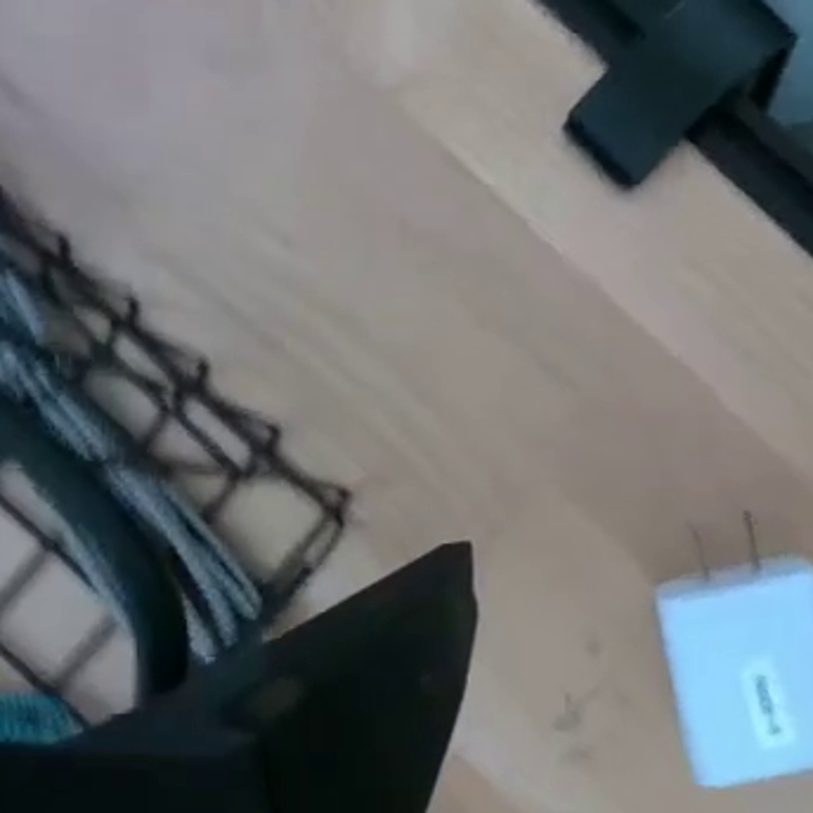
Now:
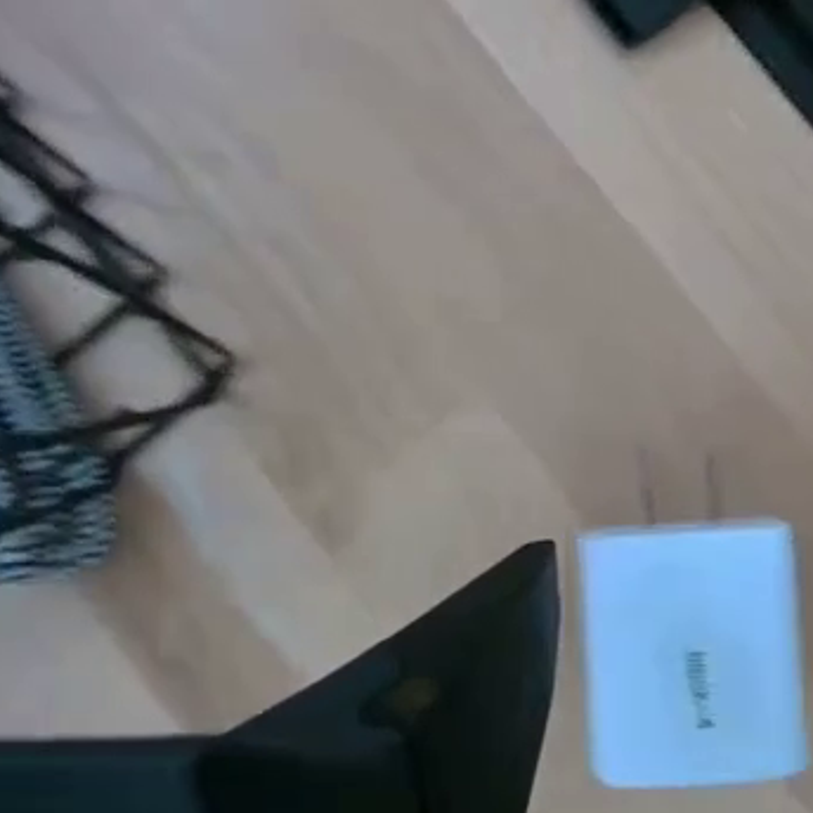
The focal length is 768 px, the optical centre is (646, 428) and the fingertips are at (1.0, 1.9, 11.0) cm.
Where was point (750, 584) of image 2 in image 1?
[793, 617]
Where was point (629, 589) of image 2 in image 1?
[705, 635]
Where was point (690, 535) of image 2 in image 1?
[743, 588]
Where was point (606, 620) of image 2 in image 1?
[690, 661]
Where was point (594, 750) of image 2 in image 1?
[695, 761]
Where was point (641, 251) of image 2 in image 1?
[661, 352]
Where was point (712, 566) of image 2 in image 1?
[763, 607]
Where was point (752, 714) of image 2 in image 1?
[809, 717]
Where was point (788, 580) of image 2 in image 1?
out of view
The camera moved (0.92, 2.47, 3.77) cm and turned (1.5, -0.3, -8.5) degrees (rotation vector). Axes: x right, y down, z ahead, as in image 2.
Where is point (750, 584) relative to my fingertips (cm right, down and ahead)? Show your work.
Same point in image 1: (793, 617)
Lens distortion: small
With the camera's turn undone = (793, 617) rotated by (-1.5, 0.3, 8.5) degrees = (767, 659)
Disparity in y = 659 - 584 = 75 px
Pixels from centre = 659 - 428 = 231 px
Depth = (focal length * move down - pixels from centre * move ahead) / disparity = (768 * 2.47 - 231 * 3.77) / 75 = (1896.96 - 870.87) / 75 = 1026.09 / 75 = 13.7 cm
Right of the camera = (x - centre x) * depth / focal length = (750 - 646) * 13.7 / 768 = 1.9 cm
Down from the camera = (y - centre y) * depth / focal length = (584 - 428) * 13.7 / 768 = 2.8 cm
Offset = (right, down, depth) - fingertips = (1.9, 2.8, 13.7) - (1.0, 1.9, 11.0) = (0.9, 0.9, 2.7) cm
Would the fingertips close on that exact spot? no
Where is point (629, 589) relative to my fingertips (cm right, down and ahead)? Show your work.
Same point in image 1: (705, 635)
Lens distortion: small
With the camera's turn undone = (705, 635) rotated by (-1.5, 0.3, 8.5) degrees = (677, 664)
Disparity in y = 664 - 589 = 75 px
Pixels from centre = 664 - 428 = 236 px
Depth = (focal length * move down - pixels from centre * move ahead) / disparity = (768 * 2.47 - 236 * 3.77) / 75 = (1896.96 - 889.72) / 75 = 1007.24 / 75 = 13.4 cm
Right of the camera = (x - centre x) * depth / focal length = (629 - 646) * 13.4 / 768 = -0.3 cm
Down from the camera = (y - centre y) * depth / focal length = (589 - 428) * 13.4 / 768 = 2.8 cm
Offset = (right, down, depth) - fingertips = (-0.3, 2.8, 13.4) - (1.0, 1.9, 11.0) = (-1.3, 0.9, 2.4) cm
Would the fingertips close on that exact spot? no
